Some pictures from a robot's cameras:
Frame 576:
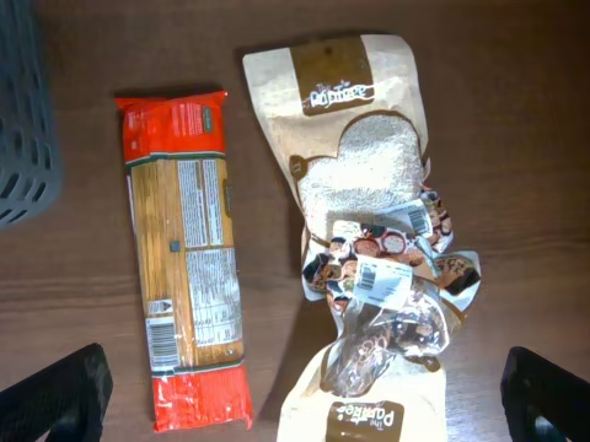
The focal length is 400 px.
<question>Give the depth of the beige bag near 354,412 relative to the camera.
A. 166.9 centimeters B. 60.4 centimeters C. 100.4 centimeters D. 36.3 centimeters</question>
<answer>D</answer>
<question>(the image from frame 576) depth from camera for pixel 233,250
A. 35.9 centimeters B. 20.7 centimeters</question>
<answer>A</answer>
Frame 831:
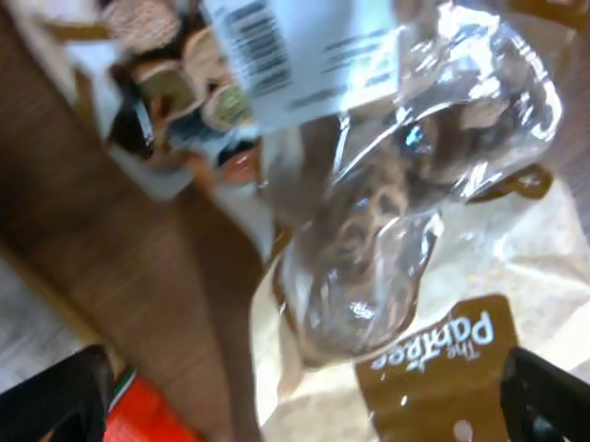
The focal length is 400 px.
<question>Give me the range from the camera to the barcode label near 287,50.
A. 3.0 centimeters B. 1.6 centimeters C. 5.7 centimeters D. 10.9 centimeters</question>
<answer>D</answer>
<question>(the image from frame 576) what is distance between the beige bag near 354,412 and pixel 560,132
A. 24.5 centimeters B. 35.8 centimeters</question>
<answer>B</answer>
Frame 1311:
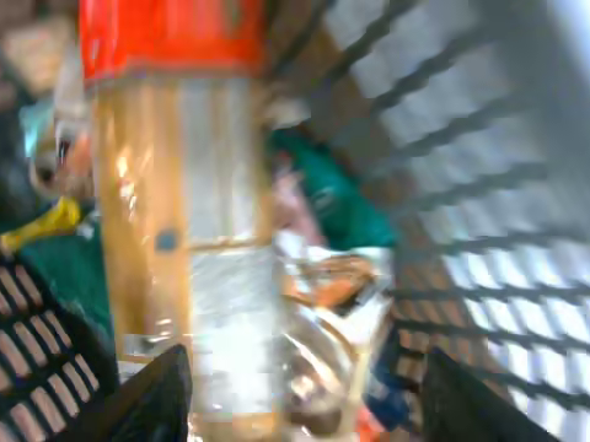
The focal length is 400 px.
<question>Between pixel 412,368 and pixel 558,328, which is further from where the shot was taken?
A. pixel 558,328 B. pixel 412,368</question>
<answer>B</answer>
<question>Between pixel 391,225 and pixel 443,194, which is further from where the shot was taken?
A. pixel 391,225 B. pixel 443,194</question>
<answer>A</answer>
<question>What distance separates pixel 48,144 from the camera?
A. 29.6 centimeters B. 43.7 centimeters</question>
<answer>A</answer>
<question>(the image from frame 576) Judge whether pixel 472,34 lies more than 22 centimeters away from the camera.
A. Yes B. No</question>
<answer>A</answer>
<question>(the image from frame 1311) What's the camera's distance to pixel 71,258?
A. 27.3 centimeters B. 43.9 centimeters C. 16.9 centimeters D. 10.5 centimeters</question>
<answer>A</answer>
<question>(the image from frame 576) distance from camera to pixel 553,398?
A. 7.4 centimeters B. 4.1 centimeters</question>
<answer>A</answer>
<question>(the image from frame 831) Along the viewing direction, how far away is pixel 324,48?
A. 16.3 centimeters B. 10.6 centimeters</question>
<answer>B</answer>
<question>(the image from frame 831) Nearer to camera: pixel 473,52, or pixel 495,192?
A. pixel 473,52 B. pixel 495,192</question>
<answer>A</answer>
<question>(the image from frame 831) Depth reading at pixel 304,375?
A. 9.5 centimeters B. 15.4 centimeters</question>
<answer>B</answer>
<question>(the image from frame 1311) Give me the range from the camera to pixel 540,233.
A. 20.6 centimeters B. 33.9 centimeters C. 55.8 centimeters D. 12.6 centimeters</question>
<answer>A</answer>
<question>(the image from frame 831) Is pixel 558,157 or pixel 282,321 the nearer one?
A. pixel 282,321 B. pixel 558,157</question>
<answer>A</answer>
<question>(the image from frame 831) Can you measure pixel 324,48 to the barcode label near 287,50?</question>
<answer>1.0 centimeters</answer>
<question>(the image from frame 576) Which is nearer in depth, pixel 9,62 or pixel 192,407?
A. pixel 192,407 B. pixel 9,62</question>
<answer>B</answer>
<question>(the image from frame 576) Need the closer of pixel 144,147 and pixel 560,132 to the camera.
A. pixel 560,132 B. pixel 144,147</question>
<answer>B</answer>
